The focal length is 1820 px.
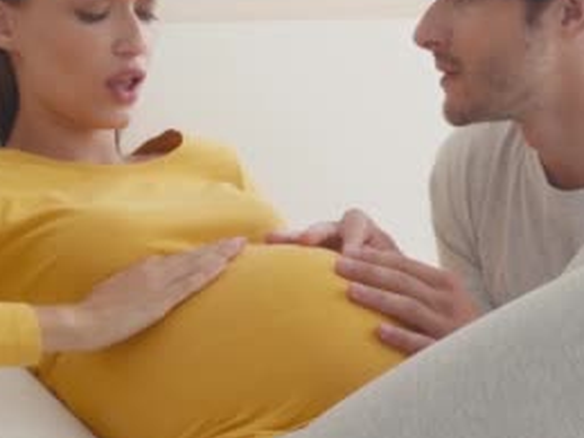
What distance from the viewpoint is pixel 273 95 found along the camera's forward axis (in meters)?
2.32

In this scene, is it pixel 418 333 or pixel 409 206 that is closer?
pixel 418 333

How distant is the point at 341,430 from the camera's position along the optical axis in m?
1.47

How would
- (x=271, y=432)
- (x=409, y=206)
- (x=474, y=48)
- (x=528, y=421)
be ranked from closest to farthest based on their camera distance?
(x=528, y=421)
(x=271, y=432)
(x=474, y=48)
(x=409, y=206)

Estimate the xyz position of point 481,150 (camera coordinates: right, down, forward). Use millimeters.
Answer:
(220, -80, 2102)

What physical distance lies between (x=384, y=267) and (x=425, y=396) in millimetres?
460

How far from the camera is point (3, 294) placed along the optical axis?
6.07ft

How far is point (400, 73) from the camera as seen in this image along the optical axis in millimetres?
2471

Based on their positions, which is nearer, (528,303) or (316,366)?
(528,303)

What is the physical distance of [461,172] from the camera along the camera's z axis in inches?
82.7

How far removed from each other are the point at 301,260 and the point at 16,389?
31 cm

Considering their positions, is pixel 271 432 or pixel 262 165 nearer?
pixel 271 432

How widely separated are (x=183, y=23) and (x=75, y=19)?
10.9 inches

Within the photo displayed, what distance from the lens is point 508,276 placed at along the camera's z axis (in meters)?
2.02

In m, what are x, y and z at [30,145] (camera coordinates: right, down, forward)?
(-0.29, -0.08, 2.02)

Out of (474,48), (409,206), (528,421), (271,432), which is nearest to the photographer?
(528,421)

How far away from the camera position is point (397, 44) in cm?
247

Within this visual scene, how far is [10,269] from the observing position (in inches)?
73.1

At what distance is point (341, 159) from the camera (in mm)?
2392

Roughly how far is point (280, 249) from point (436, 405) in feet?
1.60

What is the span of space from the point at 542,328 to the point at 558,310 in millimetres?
18

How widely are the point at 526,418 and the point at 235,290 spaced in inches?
19.2

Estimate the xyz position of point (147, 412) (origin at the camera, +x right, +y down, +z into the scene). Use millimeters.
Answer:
(-139, 185, 1756)
